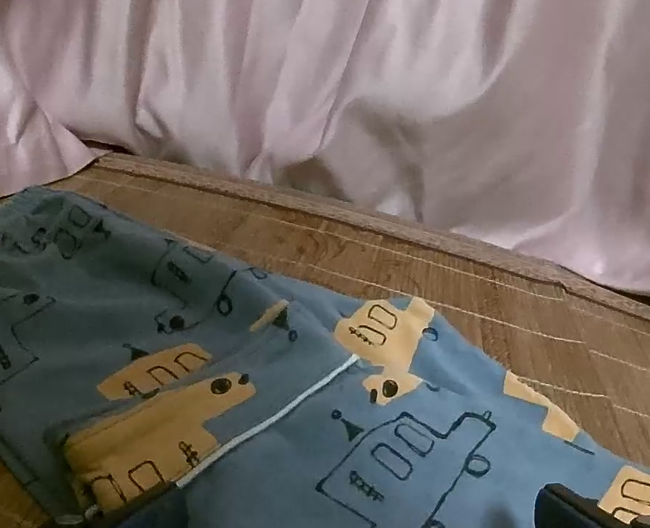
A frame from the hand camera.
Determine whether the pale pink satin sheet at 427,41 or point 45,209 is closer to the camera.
Point 45,209 is in front.

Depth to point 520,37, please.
Point 520,37 sits about 37.1cm away.

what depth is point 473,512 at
About 15.9cm.

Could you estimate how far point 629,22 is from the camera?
35.8cm or so.

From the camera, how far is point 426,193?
Estimated at 46.3cm.

